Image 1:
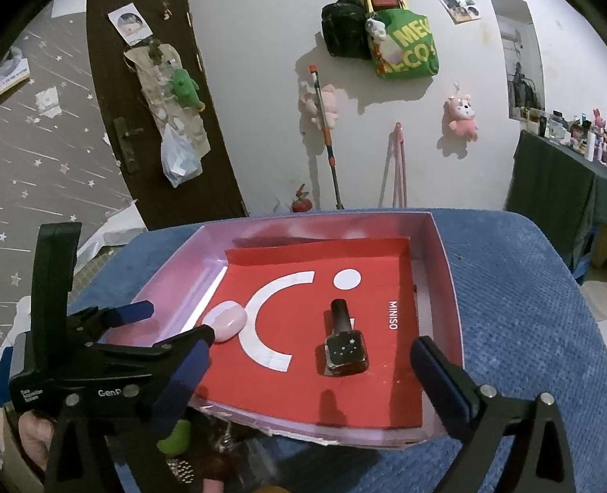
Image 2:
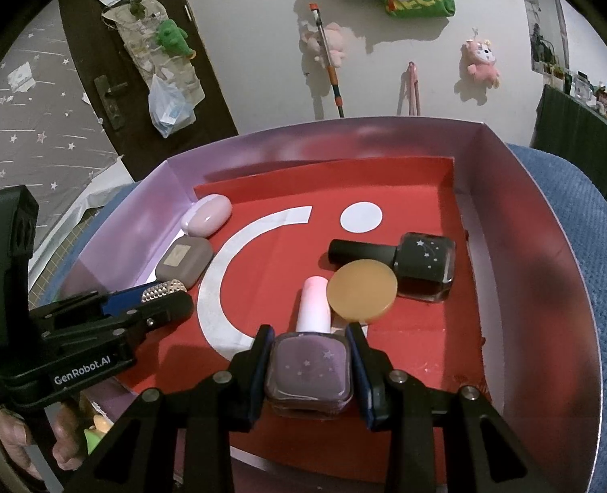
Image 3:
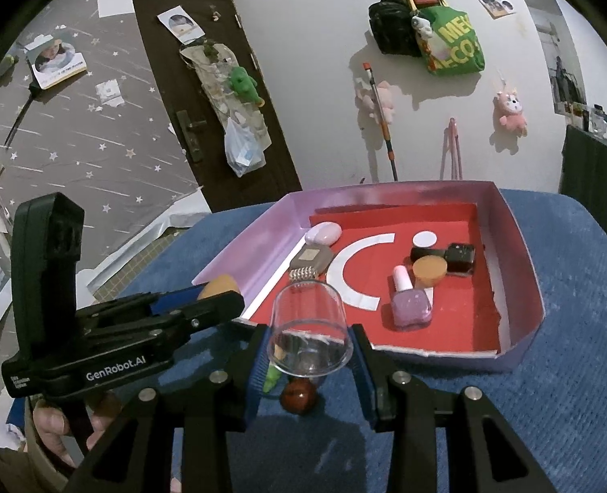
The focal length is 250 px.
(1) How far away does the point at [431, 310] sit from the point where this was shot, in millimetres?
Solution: roughly 186mm
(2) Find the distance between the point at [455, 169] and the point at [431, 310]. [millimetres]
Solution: roughly 1356mm
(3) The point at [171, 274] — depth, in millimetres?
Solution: roughly 471mm
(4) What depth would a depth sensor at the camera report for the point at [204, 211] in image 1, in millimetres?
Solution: roughly 1309mm
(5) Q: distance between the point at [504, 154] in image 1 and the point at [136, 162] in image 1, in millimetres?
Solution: roughly 1909mm
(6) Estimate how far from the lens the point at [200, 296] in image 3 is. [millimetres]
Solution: roughly 180mm
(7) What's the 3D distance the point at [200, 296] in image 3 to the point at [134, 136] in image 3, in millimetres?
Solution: roughly 852mm
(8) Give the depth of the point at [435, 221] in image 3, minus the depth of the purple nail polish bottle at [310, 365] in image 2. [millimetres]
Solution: 218mm
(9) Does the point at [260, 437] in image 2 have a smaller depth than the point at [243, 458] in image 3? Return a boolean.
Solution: true
